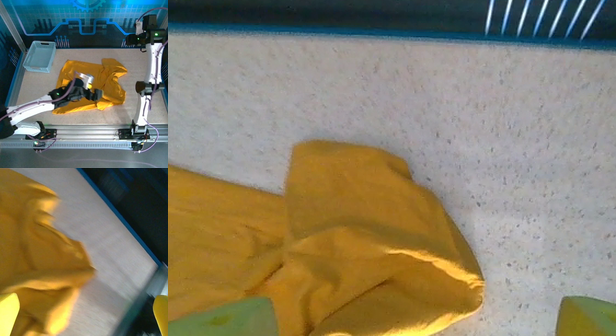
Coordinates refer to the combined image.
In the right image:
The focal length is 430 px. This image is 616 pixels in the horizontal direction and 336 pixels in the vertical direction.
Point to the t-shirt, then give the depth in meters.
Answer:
[358,259], 0.404 meters

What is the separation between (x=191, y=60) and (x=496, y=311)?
44.5cm

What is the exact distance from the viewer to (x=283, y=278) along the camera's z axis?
0.41m

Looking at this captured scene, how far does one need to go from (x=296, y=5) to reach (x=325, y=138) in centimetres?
15.8

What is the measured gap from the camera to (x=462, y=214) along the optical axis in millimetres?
437

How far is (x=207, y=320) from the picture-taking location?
8.1cm

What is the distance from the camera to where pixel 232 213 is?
18.06 inches

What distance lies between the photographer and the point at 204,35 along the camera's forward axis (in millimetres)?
524

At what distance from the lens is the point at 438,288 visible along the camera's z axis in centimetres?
40.1

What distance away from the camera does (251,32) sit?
522mm

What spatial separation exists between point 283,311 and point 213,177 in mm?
166

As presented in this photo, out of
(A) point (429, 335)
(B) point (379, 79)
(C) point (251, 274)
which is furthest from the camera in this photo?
(B) point (379, 79)

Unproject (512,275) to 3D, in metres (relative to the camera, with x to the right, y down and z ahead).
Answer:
(0.118, 0.106, 0.416)

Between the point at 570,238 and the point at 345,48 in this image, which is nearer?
the point at 570,238

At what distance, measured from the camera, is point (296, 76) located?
497 millimetres

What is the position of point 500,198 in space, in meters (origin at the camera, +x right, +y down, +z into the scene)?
(0.111, 0.031, 0.437)

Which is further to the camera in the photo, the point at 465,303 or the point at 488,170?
the point at 488,170

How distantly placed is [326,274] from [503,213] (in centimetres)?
18.5
